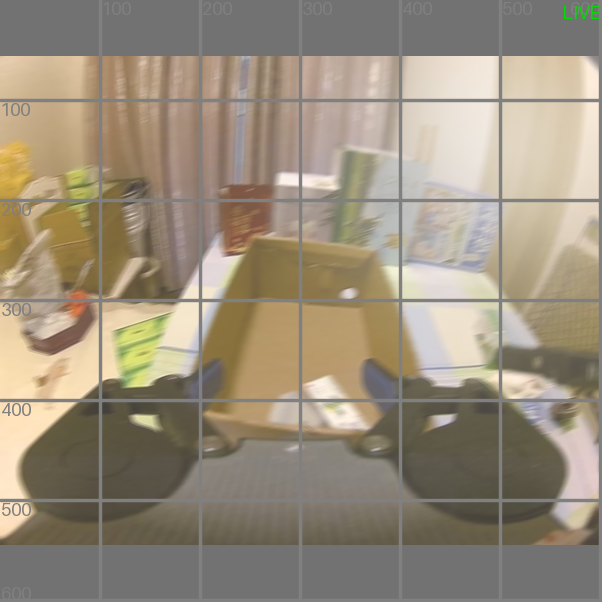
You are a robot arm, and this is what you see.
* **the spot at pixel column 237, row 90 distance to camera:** 112.4 centimetres
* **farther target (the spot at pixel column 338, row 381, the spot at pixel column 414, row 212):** The spot at pixel column 414, row 212
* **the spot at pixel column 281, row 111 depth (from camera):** 122.0 centimetres
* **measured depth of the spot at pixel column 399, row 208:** 59.7 centimetres
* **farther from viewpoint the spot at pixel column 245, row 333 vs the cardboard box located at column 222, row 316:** The spot at pixel column 245, row 333
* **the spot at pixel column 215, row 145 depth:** 130.2 centimetres
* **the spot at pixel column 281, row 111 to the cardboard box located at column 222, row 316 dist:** 132.0 centimetres
